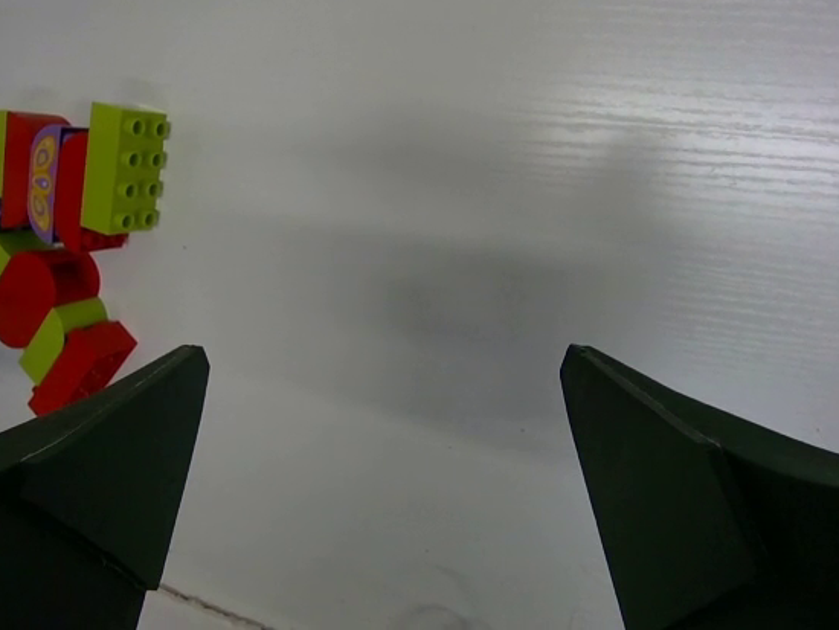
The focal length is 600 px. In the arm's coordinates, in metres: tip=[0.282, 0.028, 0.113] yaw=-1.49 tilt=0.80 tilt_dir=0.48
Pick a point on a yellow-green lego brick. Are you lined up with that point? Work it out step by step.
Yellow-green lego brick: at (127, 157)
Spot straight below the gripper: (491, 285)
Offset right in the image ~ -0.175 m
Offset up in the image ~ 0.059 m
Image right, in the arm's axes = (cos(yaw), sin(yaw)) = (cos(-1.49), sin(-1.49)) = (0.081, -0.997)
Image up, in the arm's axes = (-sin(yaw), cos(yaw)) = (0.997, 0.081)
Move = offset right * image right + offset up * image up = -0.175 * (0.081, -0.997) + 0.059 * (0.997, 0.081) = (0.045, 0.179) m
Goal = tip + move = (0.282, 0.028) + (0.045, 0.179) = (0.327, 0.207) m
Distance to move = sqrt(0.045**2 + 0.179**2) = 0.185 m
Lined up (within 0.02 m)? 0.185 >= 0.02, so no
